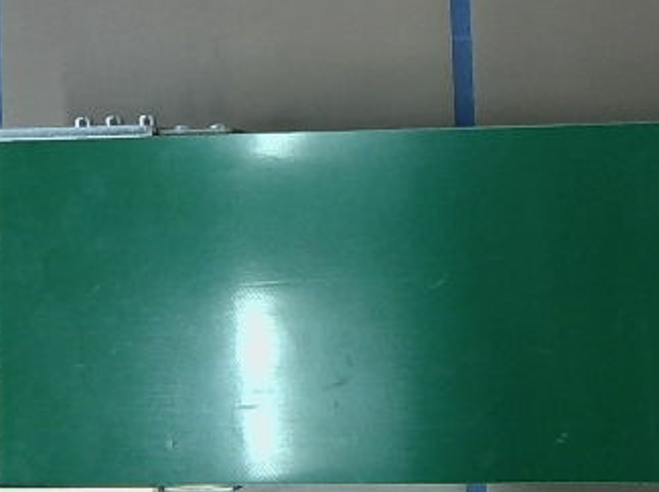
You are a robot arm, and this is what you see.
Need to know the nearer one: the surface at <181, 17> or the surface at <424, 478>.
Answer:
the surface at <424, 478>
For this photo, is the surface at <201, 329> or the surface at <76, 73> closer to the camera?
Answer:
the surface at <201, 329>
the camera and the surface at <584, 160> less than 80 cm apart?
Answer:
yes
